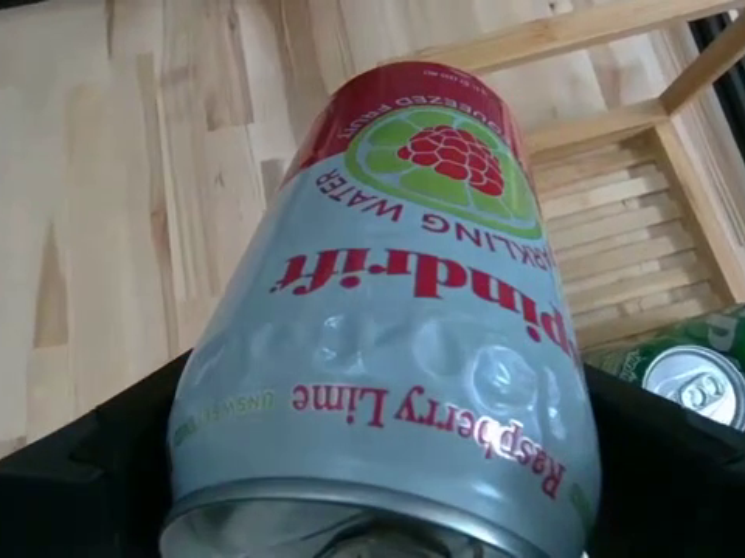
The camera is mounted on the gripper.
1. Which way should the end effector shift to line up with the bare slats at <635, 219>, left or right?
right
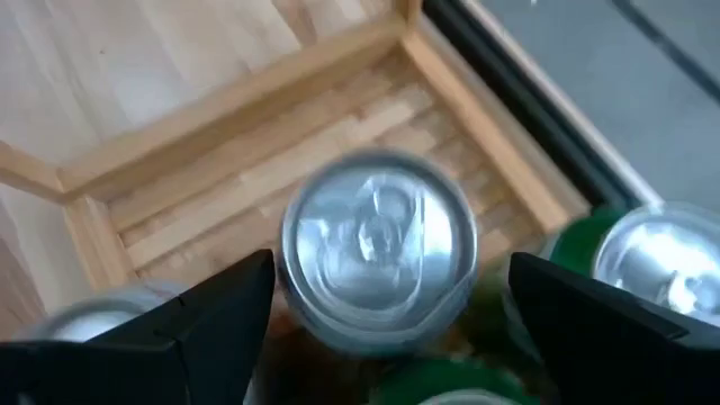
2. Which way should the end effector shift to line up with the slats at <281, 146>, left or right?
left
